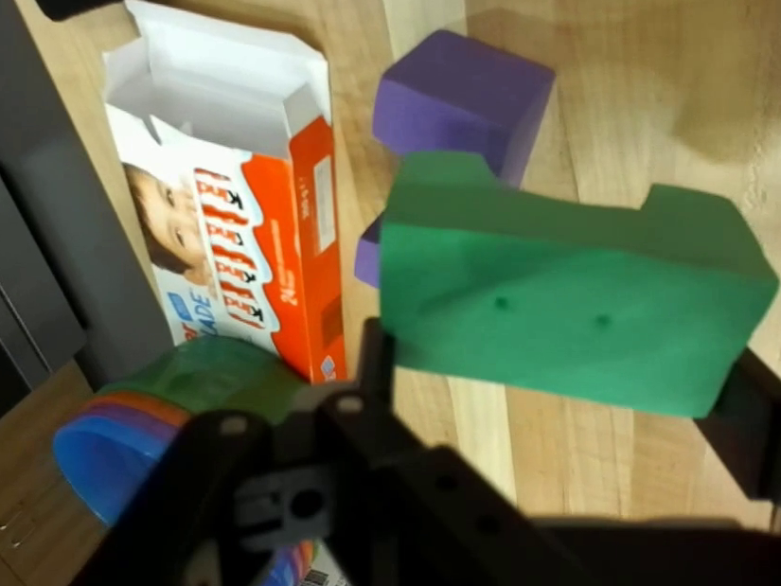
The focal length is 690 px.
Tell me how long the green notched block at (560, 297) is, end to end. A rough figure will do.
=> 7 cm.
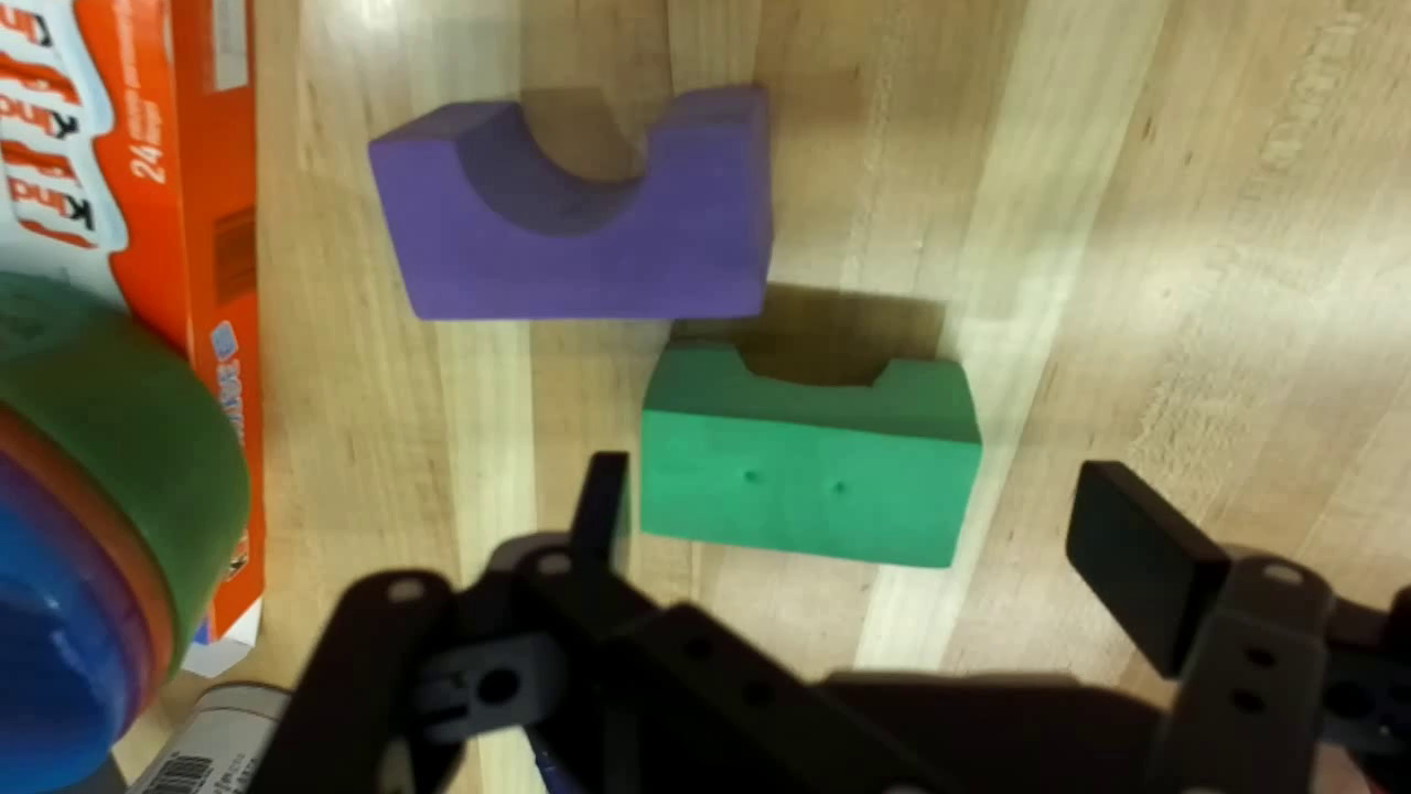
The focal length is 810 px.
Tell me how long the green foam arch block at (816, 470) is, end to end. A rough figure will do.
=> 7 cm.
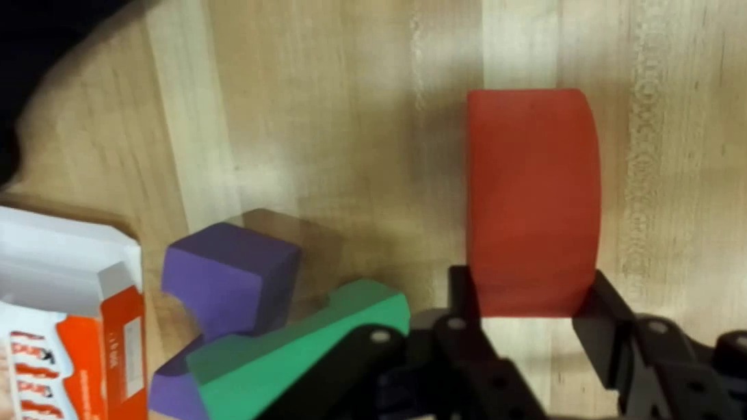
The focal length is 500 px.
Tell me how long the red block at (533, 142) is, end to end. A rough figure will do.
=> 7 cm.
